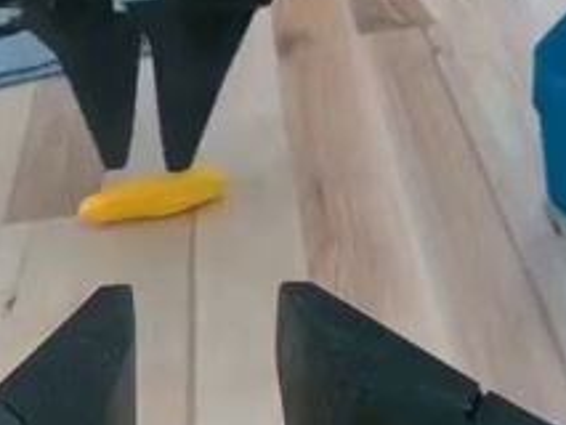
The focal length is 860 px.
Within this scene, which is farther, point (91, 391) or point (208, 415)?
point (208, 415)

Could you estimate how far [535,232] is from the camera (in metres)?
0.349

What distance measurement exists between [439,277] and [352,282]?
3.2 cm

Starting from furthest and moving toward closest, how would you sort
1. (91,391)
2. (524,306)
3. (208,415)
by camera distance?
(524,306)
(208,415)
(91,391)

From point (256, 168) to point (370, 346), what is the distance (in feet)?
1.005

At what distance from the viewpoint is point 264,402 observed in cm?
30.2

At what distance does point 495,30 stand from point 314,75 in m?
0.094

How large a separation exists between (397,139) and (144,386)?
0.164m

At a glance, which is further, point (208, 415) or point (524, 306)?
point (524, 306)

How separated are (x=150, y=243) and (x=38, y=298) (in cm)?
5.2

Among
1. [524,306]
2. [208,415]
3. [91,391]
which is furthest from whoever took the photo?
[524,306]

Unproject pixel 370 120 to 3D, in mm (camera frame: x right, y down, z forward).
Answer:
(38, -43, 410)

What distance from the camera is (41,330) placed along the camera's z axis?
0.332m

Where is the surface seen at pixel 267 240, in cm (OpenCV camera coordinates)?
(-0.8, 1.1, 35.9)

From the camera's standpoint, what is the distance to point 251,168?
1.287 feet

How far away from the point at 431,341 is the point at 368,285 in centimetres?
3.3

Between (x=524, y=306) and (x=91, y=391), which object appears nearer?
(x=91, y=391)

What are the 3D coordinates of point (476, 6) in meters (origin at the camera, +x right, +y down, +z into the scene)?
(0.100, -0.109, 0.474)

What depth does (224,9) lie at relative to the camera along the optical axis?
1.072 ft

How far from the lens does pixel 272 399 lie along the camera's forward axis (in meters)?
0.302

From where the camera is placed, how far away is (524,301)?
32.6 centimetres

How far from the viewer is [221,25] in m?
0.332

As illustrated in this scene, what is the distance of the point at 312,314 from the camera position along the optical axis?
97 millimetres
